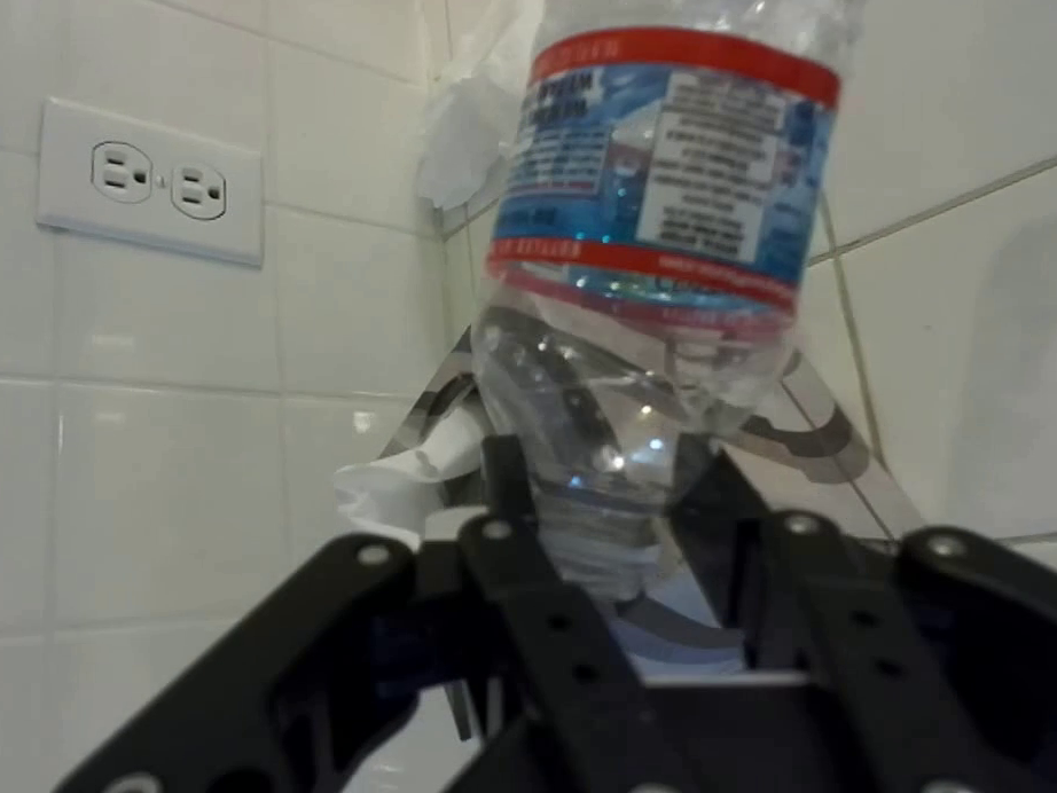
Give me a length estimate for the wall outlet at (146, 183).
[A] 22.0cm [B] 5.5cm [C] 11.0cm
C

